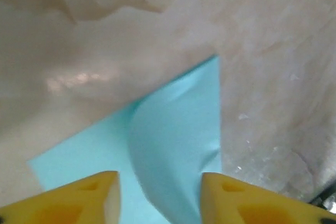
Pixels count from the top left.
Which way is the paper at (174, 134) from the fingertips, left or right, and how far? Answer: 0.7 centimeters to the right
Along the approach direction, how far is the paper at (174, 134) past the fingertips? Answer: 5.7 centimeters
